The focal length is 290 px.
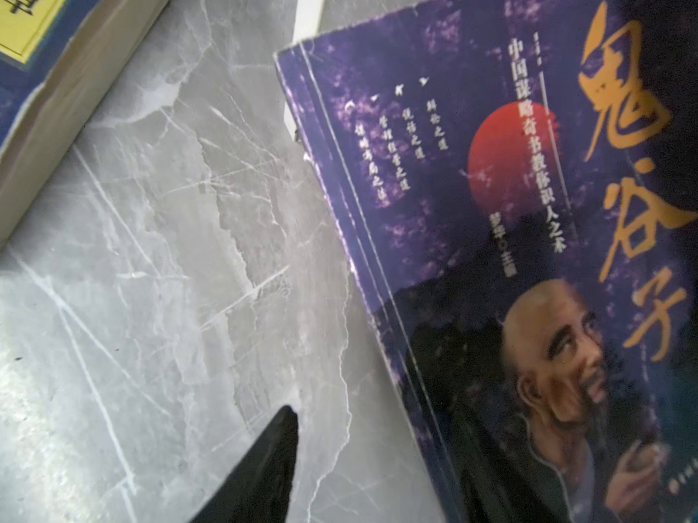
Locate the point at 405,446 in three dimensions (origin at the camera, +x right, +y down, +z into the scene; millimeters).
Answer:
(37, 110, 189)

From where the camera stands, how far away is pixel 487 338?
0.095m

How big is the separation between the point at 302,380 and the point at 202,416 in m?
0.050

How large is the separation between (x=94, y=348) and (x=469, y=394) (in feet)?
0.525

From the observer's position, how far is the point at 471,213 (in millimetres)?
91

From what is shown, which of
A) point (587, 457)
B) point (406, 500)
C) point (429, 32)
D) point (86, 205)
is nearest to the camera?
point (429, 32)

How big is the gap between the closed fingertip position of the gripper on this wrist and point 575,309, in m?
0.082

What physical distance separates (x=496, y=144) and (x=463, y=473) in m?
0.090

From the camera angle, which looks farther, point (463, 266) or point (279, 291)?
point (279, 291)

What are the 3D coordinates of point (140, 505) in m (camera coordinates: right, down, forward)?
(-0.095, 0.105, 0.147)

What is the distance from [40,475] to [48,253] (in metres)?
0.087

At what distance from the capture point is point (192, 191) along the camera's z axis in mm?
154

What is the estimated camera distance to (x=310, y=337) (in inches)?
6.74

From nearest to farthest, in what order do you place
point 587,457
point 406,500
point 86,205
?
point 587,457 → point 86,205 → point 406,500

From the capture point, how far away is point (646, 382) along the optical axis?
0.357ft

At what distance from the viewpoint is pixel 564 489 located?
0.105m

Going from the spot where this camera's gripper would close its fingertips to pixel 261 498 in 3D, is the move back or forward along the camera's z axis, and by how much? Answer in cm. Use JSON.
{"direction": "back", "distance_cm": 3.0}

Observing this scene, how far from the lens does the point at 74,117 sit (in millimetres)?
134

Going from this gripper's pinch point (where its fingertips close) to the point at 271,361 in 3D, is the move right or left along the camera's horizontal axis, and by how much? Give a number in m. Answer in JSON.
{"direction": "left", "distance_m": 0.047}

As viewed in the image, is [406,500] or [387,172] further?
[406,500]

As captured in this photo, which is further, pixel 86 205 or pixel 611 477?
pixel 86 205

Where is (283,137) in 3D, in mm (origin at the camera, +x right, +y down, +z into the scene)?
(-36, -66, 168)

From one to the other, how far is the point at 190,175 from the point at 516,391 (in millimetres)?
169

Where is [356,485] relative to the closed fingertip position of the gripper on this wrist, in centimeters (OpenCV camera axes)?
(-0.1, 7.7, 8.3)

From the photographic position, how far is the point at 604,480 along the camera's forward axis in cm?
10.9

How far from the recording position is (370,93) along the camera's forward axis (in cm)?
8.2

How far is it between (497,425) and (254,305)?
0.402 feet
